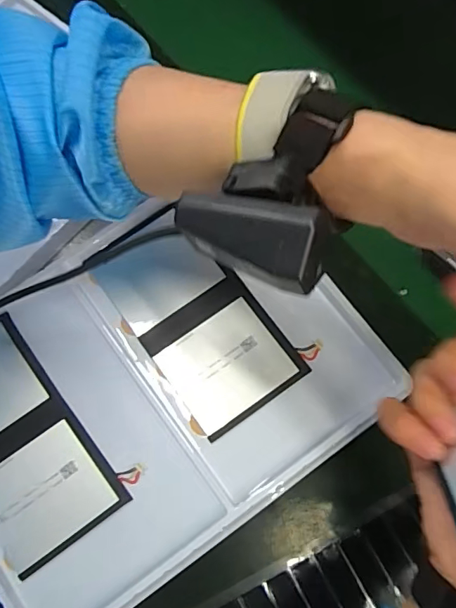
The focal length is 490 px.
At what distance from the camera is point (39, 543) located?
0.318 meters

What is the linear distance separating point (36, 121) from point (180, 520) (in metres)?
0.260

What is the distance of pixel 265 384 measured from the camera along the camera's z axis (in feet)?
1.167

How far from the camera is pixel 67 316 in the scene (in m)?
0.377

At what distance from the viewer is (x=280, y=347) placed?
367 millimetres

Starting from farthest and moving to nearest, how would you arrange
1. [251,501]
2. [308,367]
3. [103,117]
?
[308,367]
[251,501]
[103,117]

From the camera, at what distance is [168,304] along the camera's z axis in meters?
0.395

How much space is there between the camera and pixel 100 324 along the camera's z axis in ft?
1.226

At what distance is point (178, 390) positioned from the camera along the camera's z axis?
35.6cm

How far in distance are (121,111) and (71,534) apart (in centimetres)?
26.9

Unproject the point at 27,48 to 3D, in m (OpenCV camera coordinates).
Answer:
(-0.106, -0.133, 0.273)

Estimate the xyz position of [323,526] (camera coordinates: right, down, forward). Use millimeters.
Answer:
(77, 180, 374)

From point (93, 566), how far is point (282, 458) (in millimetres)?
152

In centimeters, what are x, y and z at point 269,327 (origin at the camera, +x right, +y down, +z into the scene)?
(3.1, 1.9, 37.2)

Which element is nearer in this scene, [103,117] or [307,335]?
[103,117]

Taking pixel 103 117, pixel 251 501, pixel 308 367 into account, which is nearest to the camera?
pixel 103 117

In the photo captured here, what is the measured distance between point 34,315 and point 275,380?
19.4 cm

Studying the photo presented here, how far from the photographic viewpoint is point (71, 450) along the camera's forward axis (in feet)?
1.113

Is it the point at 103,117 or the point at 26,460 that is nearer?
the point at 103,117

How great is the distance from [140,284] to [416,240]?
0.740 feet

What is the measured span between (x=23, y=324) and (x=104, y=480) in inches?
5.43

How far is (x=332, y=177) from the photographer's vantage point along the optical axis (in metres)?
0.224

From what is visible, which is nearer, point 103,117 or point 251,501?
point 103,117
